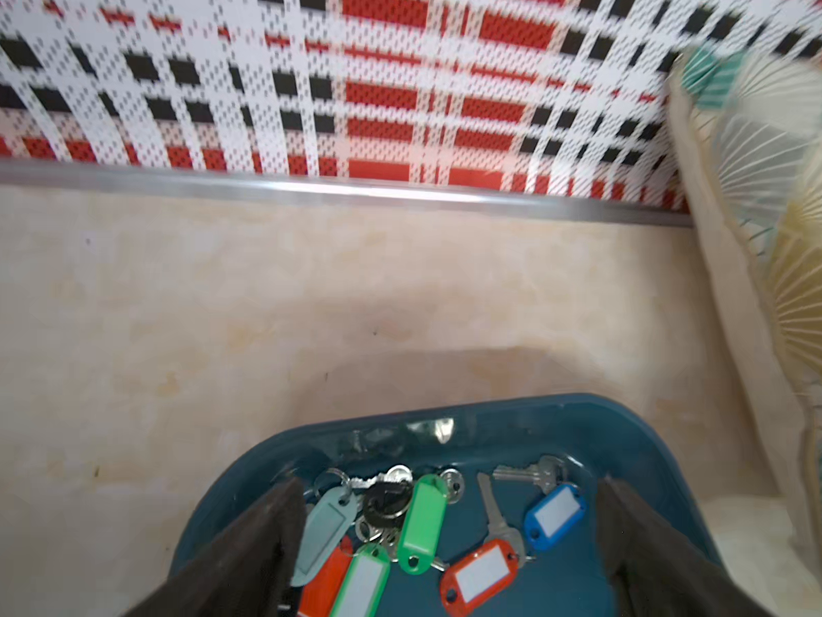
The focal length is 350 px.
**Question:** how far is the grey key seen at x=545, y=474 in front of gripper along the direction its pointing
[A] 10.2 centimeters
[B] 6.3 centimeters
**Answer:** A

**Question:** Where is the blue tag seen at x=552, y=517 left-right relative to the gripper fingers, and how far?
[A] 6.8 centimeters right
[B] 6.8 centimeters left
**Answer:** A

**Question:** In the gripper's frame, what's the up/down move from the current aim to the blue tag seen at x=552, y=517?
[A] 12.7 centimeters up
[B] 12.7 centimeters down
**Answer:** B

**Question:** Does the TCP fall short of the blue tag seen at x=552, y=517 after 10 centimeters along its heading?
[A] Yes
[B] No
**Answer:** B

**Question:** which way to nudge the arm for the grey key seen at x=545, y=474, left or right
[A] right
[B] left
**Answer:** A

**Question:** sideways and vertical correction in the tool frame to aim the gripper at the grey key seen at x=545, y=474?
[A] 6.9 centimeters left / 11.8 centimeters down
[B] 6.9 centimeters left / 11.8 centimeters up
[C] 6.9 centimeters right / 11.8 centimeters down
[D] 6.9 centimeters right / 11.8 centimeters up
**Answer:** C

